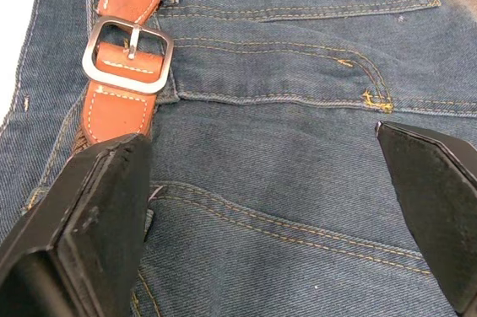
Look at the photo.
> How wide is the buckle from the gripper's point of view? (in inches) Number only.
1.4
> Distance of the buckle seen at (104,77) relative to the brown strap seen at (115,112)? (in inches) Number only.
0.6
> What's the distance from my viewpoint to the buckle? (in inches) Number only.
5.5
